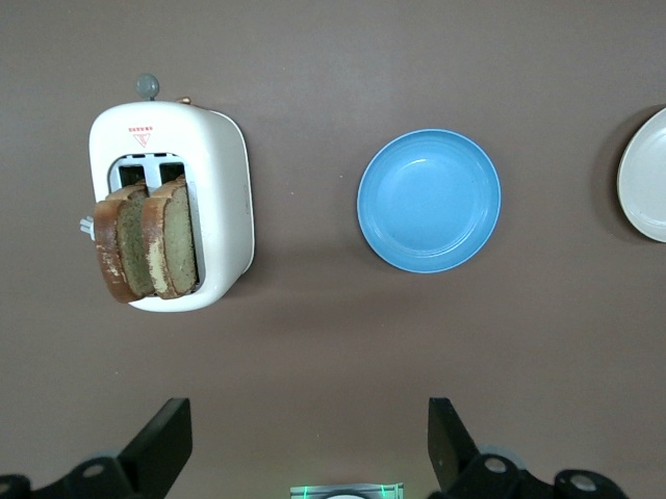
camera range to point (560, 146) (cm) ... 55.9
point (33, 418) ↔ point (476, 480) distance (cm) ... 79.5
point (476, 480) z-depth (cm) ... 9.8
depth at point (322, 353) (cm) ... 63.0
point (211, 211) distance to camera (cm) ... 41.7
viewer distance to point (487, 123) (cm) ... 55.1
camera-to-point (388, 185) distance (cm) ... 56.3
